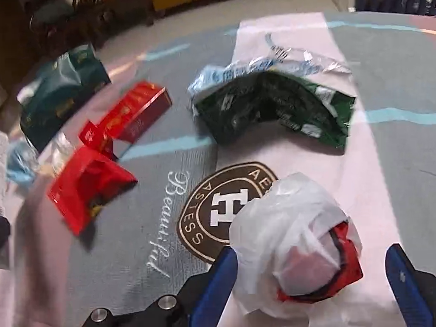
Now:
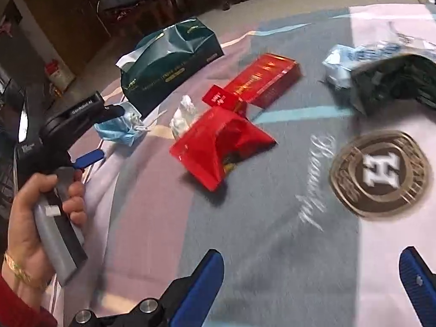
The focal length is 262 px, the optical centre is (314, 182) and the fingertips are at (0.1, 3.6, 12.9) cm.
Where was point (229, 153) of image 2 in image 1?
[94, 194]
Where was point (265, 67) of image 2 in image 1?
[136, 97]
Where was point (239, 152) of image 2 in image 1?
[103, 193]
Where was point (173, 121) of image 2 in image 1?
[53, 161]
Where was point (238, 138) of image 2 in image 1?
[99, 179]
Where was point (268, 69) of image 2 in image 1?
[139, 99]
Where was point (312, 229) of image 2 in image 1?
[160, 277]
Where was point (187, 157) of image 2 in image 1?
[60, 200]
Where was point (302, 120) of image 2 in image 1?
[163, 154]
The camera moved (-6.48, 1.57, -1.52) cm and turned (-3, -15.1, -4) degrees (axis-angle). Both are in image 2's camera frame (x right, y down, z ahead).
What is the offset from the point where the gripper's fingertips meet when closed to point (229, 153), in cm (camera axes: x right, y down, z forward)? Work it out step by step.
In image 1: (94, 194)
Lens distortion: too large to triangulate
Depth: about 22.5 cm
Right of the camera: about -7.6 cm
Down from the camera: about -2.6 cm
From the fingertips = (right, down, depth) - fingertips = (-7.6, -2.6, 22.5) - (0.1, 3.6, 12.9) = (-7.7, -6.2, 9.6) cm
If I closed now, would that point be between the fingertips? no
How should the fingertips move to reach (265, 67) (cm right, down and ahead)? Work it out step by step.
In image 1: (136, 97)
Lens distortion: too large to triangulate
Depth: about 27.5 cm
Right of the camera: about -5.6 cm
Down from the camera: about -13.0 cm
From the fingertips = (right, down, depth) - fingertips = (-5.6, -13.0, 27.5) - (0.1, 3.6, 12.9) = (-5.7, -16.6, 14.6) cm
If I closed now, would that point be between the fingertips? no
